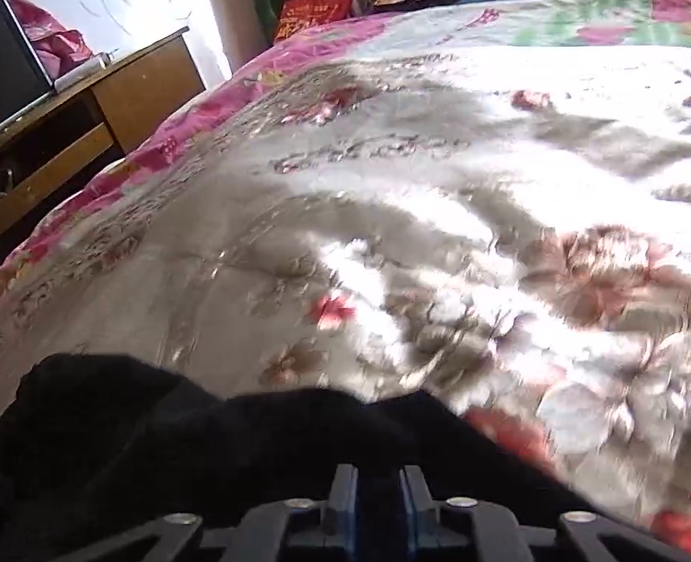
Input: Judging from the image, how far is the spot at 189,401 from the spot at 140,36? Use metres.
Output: 2.002 m
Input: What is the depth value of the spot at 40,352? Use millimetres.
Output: 447 mm
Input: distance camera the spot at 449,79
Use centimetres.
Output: 65.5 cm
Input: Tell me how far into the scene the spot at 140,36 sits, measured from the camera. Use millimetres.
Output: 1844 mm
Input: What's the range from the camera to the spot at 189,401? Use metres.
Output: 0.262 m
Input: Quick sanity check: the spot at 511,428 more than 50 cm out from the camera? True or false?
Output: False
